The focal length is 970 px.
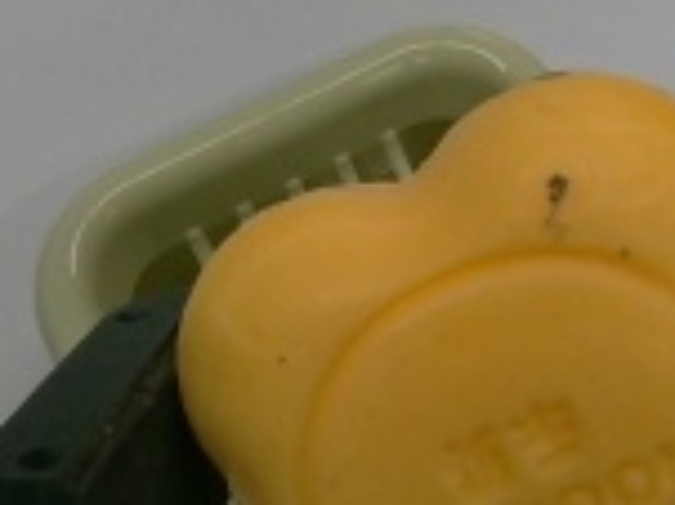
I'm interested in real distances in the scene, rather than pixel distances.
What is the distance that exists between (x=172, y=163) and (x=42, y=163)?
50 mm

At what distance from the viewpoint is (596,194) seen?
68mm

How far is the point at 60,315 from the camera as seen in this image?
140mm

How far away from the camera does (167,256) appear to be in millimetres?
155

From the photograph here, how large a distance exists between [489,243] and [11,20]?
0.160 meters

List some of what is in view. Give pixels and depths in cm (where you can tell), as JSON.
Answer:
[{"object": "pale green slotted soap dish", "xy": [270, 180]}, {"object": "yellow-orange flower-shaped soap", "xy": [561, 449], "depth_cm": 6.7}]

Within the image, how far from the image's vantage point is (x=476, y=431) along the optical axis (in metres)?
0.068

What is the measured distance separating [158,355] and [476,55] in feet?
0.286

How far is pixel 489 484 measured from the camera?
68 millimetres

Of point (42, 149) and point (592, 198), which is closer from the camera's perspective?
point (592, 198)

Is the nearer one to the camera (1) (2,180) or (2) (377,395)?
(2) (377,395)

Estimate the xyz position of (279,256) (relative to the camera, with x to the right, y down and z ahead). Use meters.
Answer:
(-0.004, 0.000, 0.074)

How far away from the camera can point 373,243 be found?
0.240 ft

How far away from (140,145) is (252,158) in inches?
1.73

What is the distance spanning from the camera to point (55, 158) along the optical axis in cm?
18.8

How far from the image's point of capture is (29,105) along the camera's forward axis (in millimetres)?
194

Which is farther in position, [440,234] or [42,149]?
[42,149]

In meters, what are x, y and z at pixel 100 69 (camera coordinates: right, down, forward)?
(-0.045, -0.035, 0.196)
